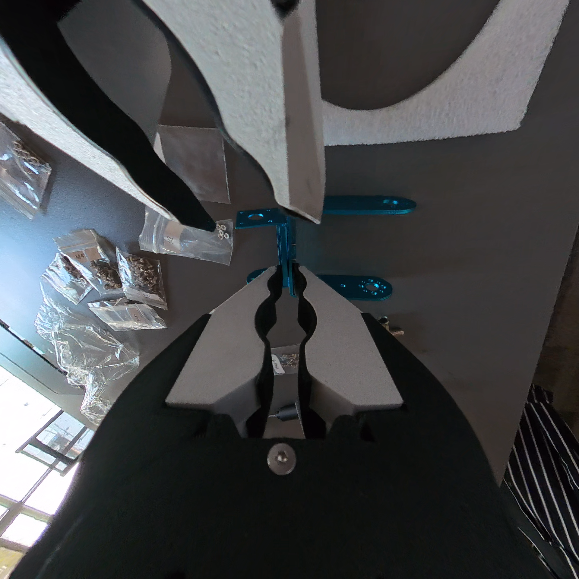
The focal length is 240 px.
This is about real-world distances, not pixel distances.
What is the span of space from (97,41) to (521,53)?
0.15 m

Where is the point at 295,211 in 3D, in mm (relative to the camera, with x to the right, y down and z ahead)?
(2, -26, 82)

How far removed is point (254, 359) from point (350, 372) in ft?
0.10

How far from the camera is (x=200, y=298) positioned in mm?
218

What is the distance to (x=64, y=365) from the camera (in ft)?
1.02

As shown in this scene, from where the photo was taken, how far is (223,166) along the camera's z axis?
146 mm

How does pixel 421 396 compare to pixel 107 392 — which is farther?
pixel 107 392

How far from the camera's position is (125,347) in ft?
0.96

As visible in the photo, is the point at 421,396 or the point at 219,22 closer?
the point at 219,22

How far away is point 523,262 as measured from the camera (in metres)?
0.14

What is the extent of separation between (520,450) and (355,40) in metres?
1.43

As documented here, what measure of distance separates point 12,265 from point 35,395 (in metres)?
3.65

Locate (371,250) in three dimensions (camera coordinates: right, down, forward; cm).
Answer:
(5.3, -2.5, 15.7)

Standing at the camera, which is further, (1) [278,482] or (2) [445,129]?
(2) [445,129]

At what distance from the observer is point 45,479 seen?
2.61 meters

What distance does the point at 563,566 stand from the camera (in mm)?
834

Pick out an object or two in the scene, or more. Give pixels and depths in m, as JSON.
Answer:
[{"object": "blue metal bracket assembly", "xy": [286, 241], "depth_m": 0.130}, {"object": "dark table", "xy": [454, 250], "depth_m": 0.145}]

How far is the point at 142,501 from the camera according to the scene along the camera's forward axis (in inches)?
1.75
